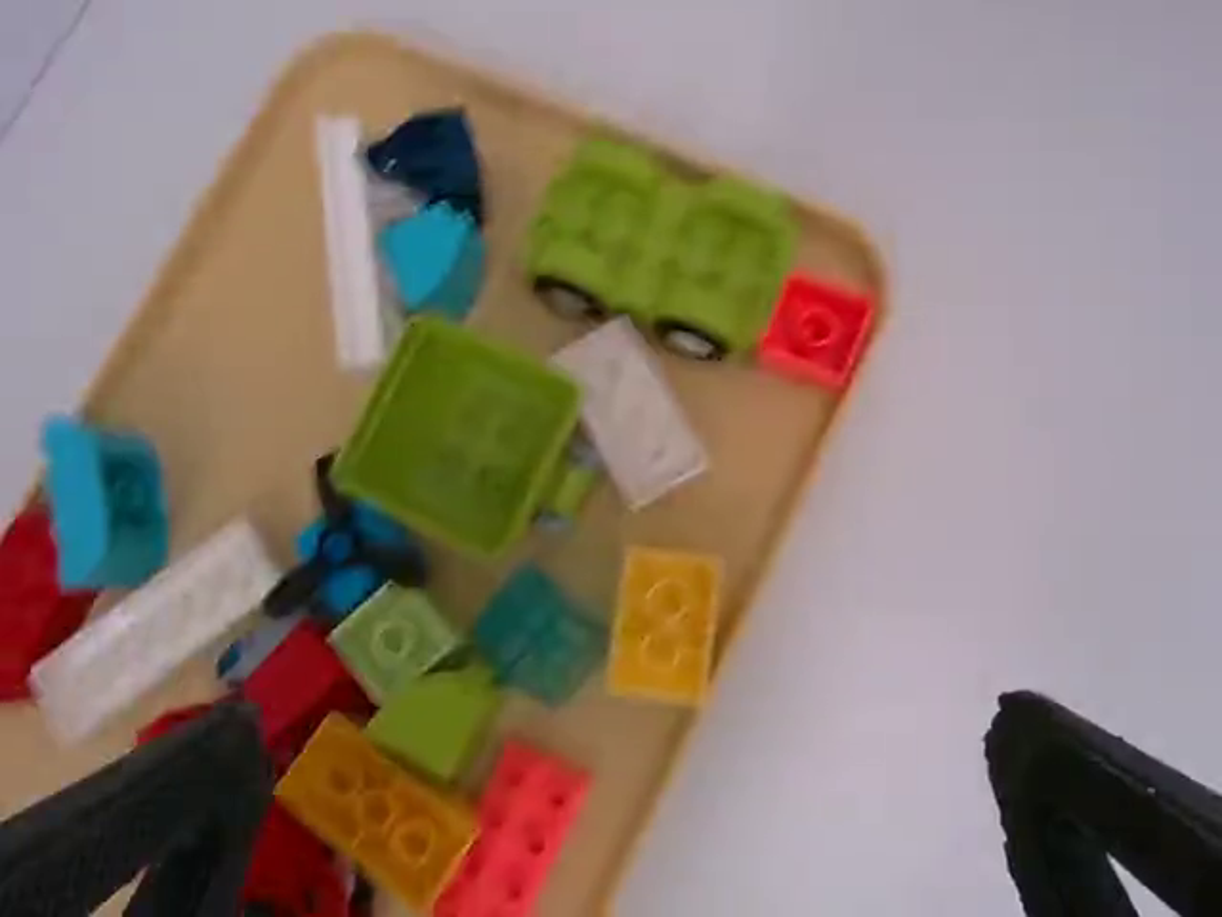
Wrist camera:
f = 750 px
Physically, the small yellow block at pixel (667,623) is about 0.05 m in length.
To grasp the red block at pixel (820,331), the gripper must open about 0.03 m.
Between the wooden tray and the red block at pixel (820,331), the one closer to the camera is the red block.
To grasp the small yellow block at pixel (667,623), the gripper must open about 0.03 m.
